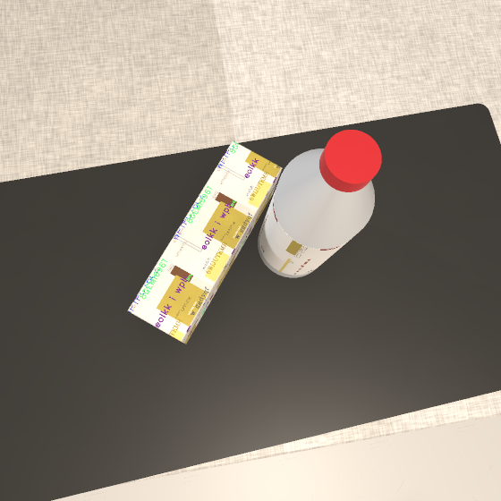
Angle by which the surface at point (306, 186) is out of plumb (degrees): 25 degrees
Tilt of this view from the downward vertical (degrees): 13 degrees
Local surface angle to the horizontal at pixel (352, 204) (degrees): 65 degrees
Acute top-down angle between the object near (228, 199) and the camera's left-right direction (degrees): 61 degrees
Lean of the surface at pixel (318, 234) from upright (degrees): 25 degrees
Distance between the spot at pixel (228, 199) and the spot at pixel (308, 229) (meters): 0.10 m
